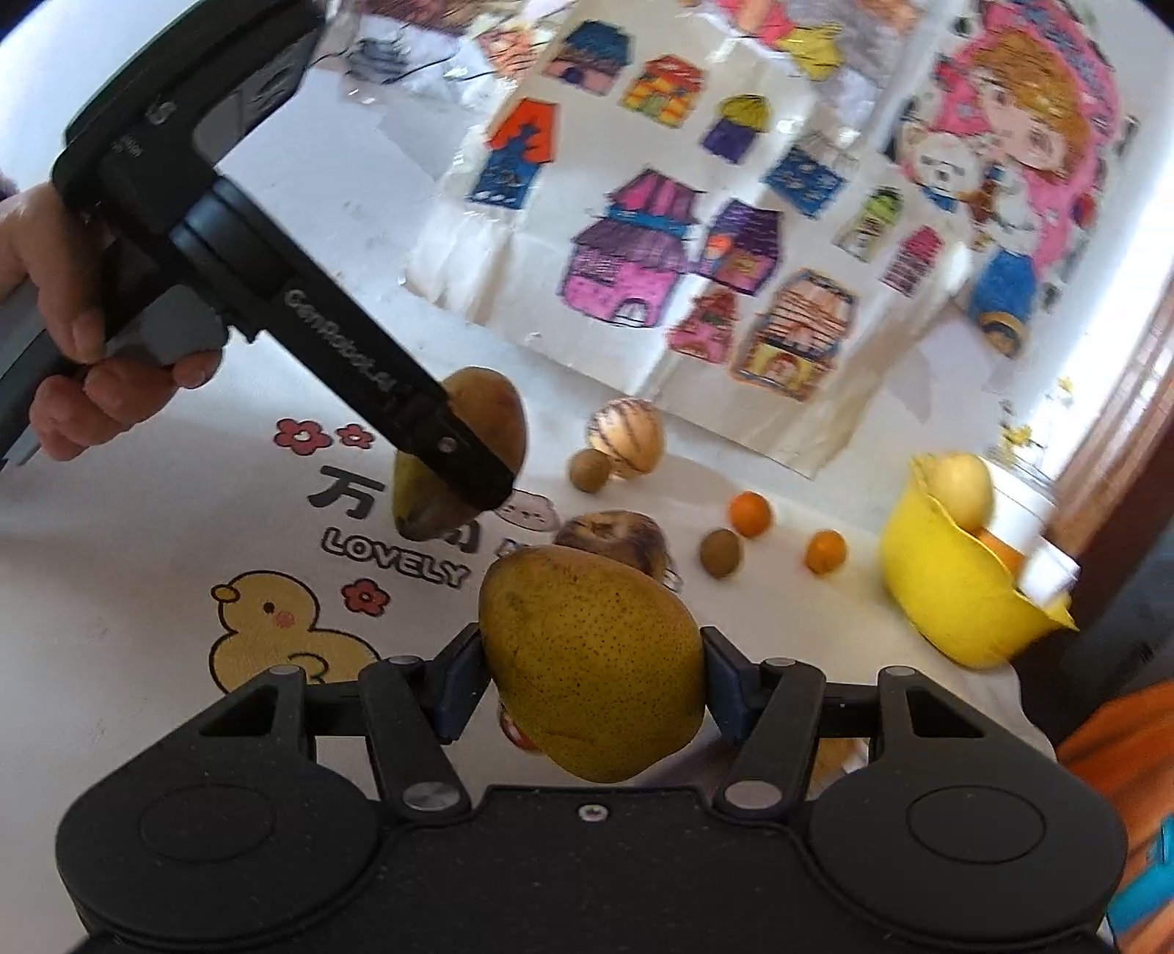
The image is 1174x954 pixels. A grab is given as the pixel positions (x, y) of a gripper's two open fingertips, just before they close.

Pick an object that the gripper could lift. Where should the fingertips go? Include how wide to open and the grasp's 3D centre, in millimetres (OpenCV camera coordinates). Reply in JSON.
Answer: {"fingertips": [[669, 524], [761, 594]], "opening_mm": 72, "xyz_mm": [75, 33, 328]}

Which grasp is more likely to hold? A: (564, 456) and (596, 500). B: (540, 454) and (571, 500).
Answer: A

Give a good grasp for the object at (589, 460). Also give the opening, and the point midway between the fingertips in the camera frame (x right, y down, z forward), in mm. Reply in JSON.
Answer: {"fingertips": [[552, 454], [619, 498]], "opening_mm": 49, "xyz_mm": [-5, -18, 335]}

